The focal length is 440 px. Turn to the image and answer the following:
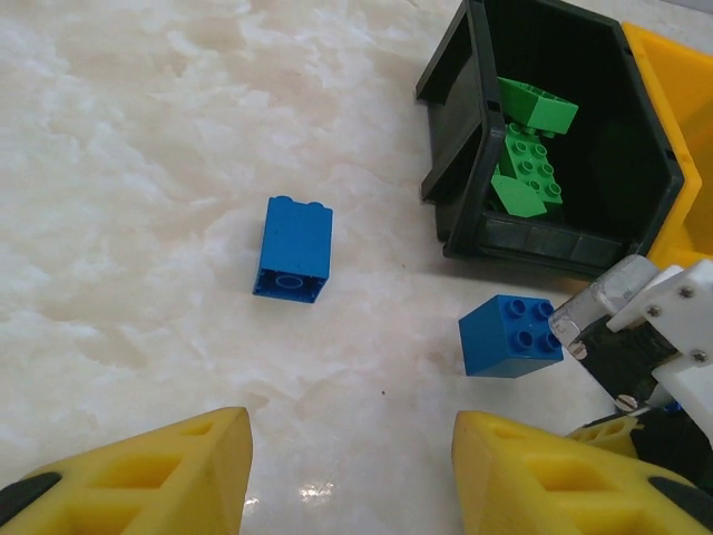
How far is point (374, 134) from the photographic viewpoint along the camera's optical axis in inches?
11.55

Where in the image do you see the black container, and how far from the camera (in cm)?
(457, 156), 23.6 cm

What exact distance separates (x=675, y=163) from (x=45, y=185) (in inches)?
13.00

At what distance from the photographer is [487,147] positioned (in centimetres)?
21.0

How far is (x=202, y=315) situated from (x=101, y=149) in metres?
0.108

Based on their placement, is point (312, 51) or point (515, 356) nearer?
point (515, 356)

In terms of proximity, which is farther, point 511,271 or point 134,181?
point 511,271

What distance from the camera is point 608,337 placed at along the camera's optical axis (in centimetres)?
13.2

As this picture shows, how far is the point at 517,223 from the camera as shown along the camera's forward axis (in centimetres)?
23.3

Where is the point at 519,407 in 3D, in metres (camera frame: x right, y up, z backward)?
(0.092, -0.073, -0.234)

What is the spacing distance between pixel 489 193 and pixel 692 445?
16.2 centimetres

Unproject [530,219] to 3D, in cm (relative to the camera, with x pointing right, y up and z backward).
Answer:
(9.8, 2.8, -23.6)

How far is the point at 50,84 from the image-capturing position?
239mm

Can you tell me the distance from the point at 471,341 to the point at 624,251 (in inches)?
4.18

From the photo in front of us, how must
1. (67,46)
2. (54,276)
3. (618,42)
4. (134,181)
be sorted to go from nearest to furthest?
(54,276), (134,181), (67,46), (618,42)

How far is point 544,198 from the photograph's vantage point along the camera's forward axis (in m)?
0.281

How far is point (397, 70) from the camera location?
1.082 ft

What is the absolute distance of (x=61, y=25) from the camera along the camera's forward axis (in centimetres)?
25.9
